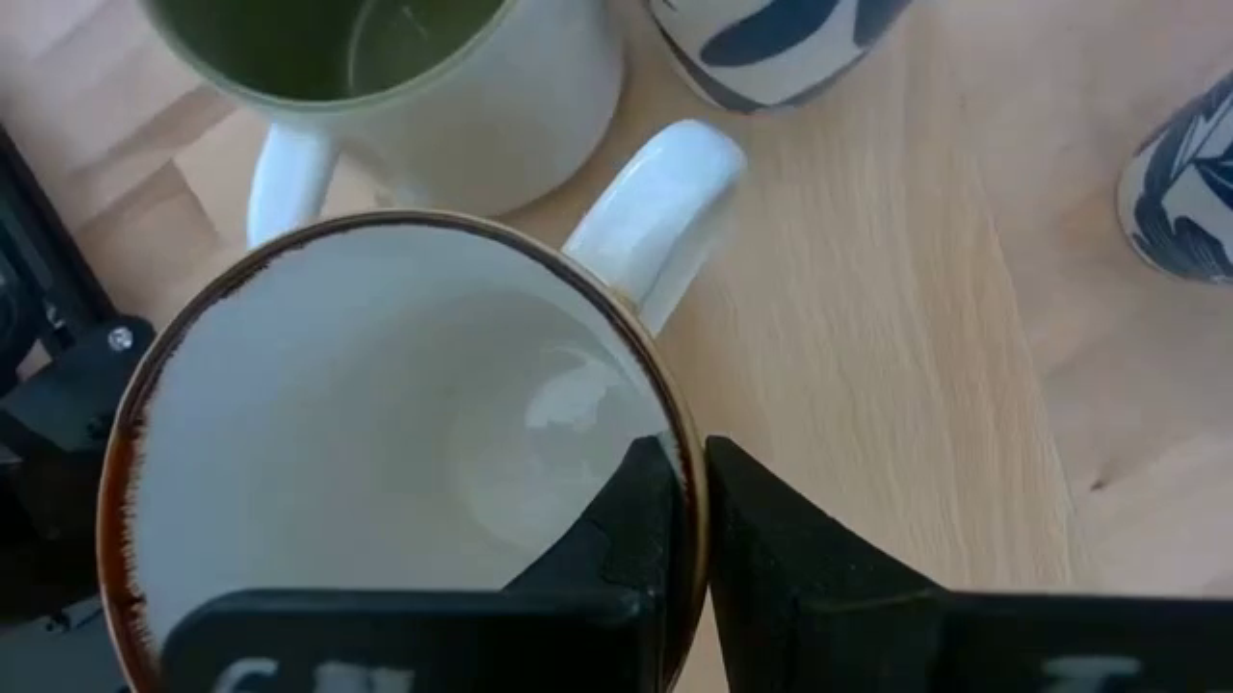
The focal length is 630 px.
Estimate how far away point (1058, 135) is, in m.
0.240
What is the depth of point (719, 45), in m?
0.149
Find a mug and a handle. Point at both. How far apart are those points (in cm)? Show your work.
Mug: at (395, 395), depth ≈ 13.5 cm
Handle: at (293, 174), depth ≈ 13.6 cm
Offset across the image ≈ 5.4 cm
Depth offset = 13.6 - 13.5 = 0.1 cm
Total distance = √(offset across the image² + depth offset²) = √(5.4² + 0.1²) = 5.4 cm
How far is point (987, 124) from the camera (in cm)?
24.3
